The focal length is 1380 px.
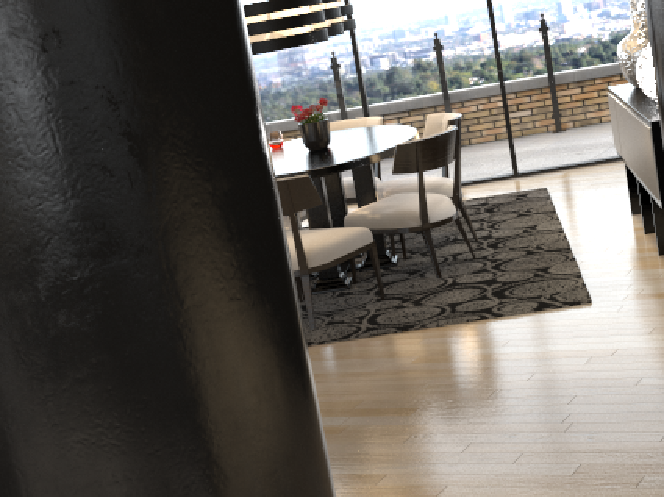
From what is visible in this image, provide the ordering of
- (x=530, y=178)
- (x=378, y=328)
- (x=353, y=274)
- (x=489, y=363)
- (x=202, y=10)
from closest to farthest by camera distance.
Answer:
(x=202, y=10)
(x=489, y=363)
(x=378, y=328)
(x=353, y=274)
(x=530, y=178)

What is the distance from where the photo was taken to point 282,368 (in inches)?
89.6

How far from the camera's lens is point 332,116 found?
11184mm

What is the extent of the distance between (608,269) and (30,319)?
5.54 meters

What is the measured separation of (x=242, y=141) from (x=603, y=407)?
10.2 ft

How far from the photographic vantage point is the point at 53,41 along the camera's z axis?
2.00 metres

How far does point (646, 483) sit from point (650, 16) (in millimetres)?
2067

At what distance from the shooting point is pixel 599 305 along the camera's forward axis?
652 cm

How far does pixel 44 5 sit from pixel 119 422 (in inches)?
24.7

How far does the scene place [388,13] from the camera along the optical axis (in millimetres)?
10983

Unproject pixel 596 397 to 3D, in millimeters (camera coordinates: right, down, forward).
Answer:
(989, 560, 5157)

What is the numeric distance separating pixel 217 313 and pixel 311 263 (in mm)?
4886

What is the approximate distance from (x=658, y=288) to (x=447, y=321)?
3.36 ft

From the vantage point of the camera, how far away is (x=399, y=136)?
8230 mm

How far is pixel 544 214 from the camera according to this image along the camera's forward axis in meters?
9.09

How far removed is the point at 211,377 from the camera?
2.16m

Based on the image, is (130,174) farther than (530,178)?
No

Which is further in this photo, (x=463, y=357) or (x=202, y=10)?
(x=463, y=357)

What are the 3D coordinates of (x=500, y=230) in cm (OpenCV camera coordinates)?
(107, -11, 880)

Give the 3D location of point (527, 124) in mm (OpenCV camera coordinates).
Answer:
(1552, -984, 11020)

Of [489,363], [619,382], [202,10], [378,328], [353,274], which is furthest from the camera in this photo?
[353,274]

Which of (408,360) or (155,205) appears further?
(408,360)

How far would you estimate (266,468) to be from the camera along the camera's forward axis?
2235mm
